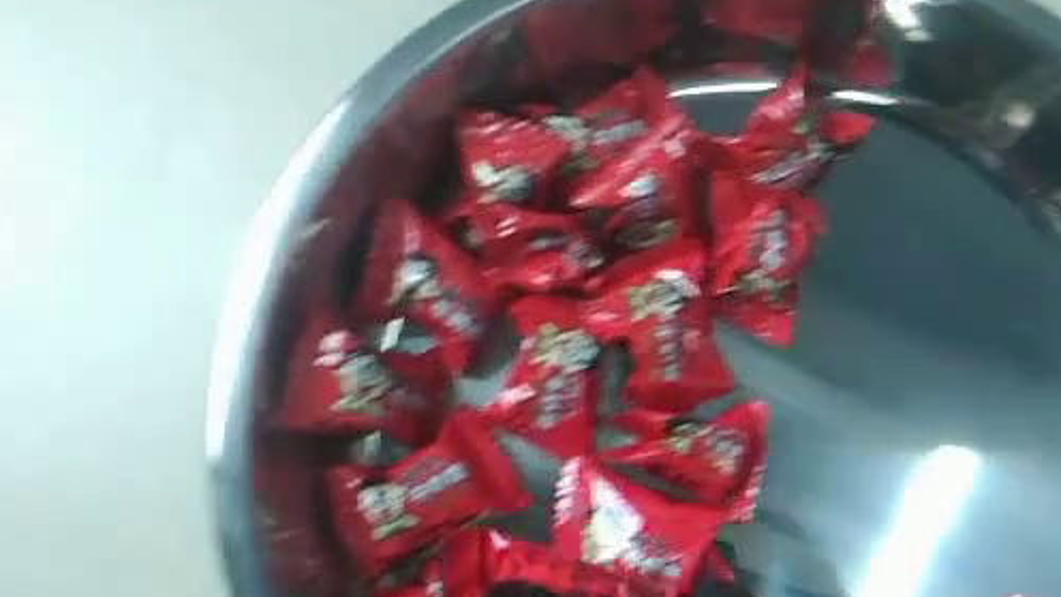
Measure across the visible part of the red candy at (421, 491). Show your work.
Real size ≈ 4.2 cm
Opposite edges: (339, 531), (504, 451)
Size in pixels = √((504 − 339)² + (531 − 451)²) = 183 px
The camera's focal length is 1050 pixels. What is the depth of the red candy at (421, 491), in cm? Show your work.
Distance from the camera = focal length × real size / size in pixels = 1050 × 4.2 / 183 = 24.1 cm
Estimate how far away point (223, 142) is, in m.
0.268
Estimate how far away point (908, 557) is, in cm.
25.1
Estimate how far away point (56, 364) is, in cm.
26.4
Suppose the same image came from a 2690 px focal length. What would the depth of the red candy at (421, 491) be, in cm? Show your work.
Distance from the camera = focal length × real size / size in pixels = 2690 × 4.2 / 183 = 61.7 cm
